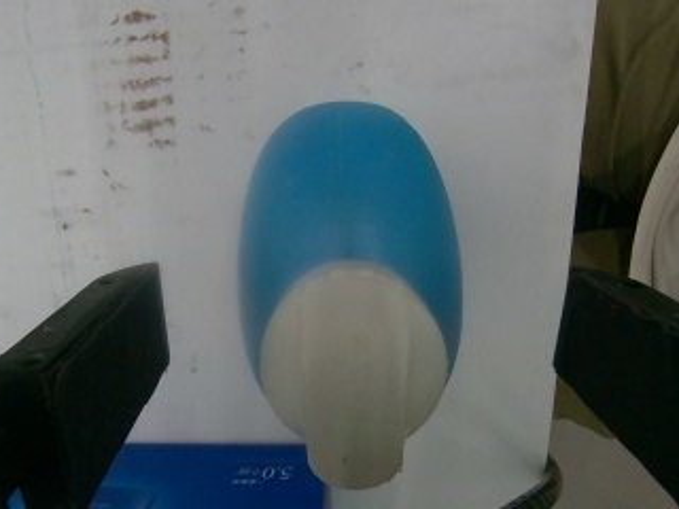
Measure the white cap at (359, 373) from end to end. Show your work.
Physical size ≈ 3.1 cm
Endpoints: (299, 280), (403, 440)
Size in pixels = √((403 - 299)² + (440 - 280)²) = 191 px
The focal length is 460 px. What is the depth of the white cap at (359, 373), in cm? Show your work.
Depth = focal length · physical size / size in pixels = 460 · 3.1 / 191 = 7.5 cm
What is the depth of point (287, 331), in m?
0.077
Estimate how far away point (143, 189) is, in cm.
26.4
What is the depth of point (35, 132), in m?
0.260
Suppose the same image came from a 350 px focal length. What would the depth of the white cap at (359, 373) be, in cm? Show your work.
Depth = focal length · physical size / size in pixels = 350 · 3.1 / 191 = 5.7 cm
